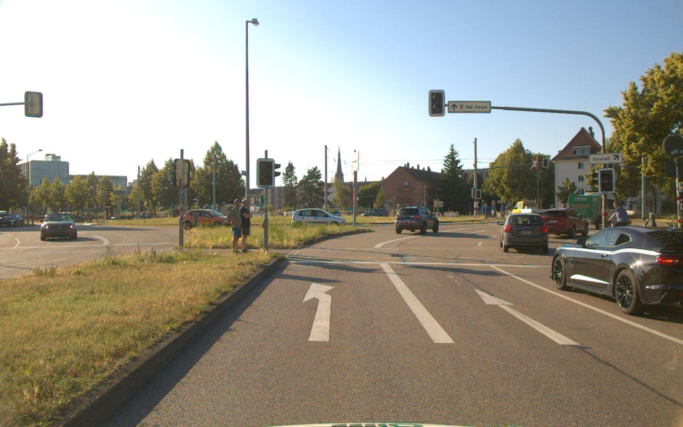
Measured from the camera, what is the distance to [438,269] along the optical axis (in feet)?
48.9

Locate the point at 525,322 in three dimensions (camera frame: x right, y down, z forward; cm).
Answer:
(251, 151, 805)

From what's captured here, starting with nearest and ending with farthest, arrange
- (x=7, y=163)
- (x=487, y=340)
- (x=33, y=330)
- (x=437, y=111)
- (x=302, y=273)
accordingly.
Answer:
(x=33, y=330), (x=487, y=340), (x=302, y=273), (x=437, y=111), (x=7, y=163)

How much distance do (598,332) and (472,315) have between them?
1789 millimetres

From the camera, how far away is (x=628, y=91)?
3172 centimetres

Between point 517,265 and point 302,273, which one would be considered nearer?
point 302,273

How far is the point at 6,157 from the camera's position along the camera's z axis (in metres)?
75.0

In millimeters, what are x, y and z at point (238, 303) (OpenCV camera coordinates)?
(-1745, 1430, 9215)

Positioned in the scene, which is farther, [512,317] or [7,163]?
[7,163]

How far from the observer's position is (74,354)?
16.8 feet

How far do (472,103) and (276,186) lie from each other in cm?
870

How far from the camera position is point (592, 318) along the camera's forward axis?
27.8 feet

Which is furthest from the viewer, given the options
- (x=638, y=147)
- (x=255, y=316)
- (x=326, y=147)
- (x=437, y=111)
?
(x=326, y=147)

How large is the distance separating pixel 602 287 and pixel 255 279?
255 inches

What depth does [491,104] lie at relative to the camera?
23174 mm

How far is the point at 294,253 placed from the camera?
19.7 m

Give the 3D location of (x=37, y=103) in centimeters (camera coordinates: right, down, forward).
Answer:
(-1228, -404, 2275)

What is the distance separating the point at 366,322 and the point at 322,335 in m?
1.05

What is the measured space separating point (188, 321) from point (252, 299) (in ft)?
9.47

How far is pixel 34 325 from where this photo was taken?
639 centimetres

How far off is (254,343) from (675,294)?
596 cm

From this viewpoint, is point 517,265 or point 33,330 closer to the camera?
point 33,330

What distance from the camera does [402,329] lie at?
747 cm
